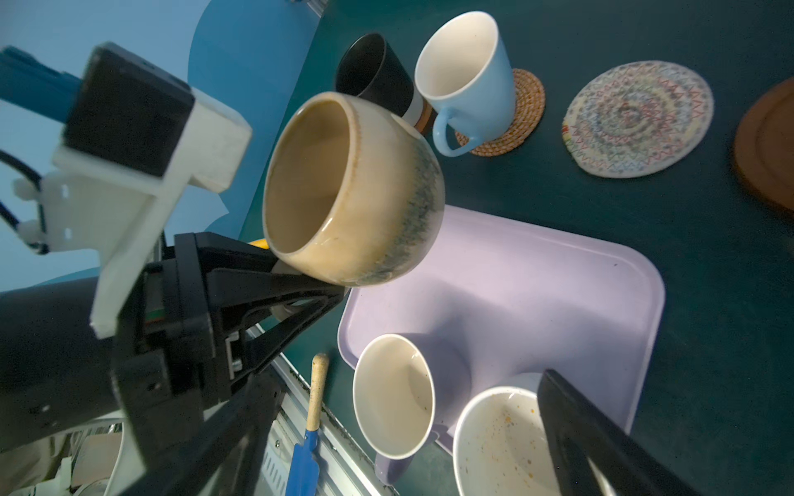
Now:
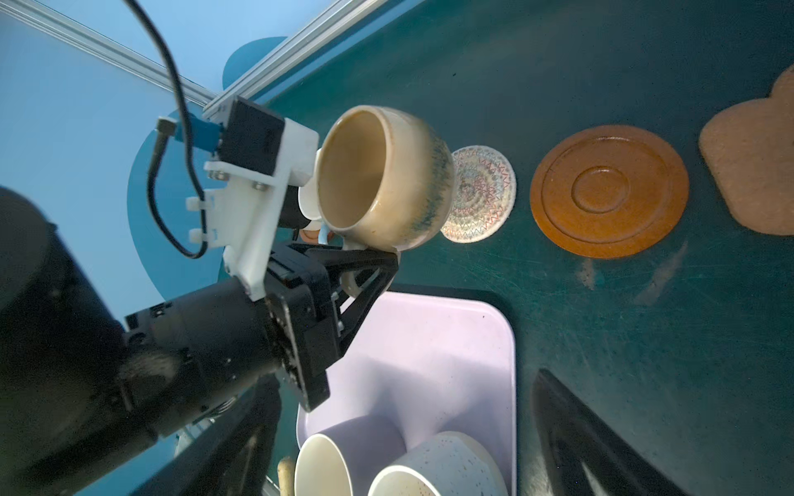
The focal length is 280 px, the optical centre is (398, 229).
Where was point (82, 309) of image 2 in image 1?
moved
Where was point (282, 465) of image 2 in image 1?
[317, 359]
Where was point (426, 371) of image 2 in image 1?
[517, 308]
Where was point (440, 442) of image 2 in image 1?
hidden
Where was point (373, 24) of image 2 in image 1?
out of view
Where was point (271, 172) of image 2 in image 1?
moved
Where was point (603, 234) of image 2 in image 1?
out of view
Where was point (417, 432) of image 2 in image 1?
[490, 367]
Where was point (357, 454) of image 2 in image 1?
[437, 366]
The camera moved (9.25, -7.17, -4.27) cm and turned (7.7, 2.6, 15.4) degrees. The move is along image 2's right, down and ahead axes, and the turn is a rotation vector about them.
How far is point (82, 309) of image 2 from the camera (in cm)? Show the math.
Same point in image 1: it moved, so can't triangulate
Estimated depth ≈ 8.1 cm
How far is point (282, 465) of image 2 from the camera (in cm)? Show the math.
Same point in image 1: (317, 359)
Lens distortion: small, but non-square pixels can throw off triangulation
Estimated depth ≈ 39.1 cm
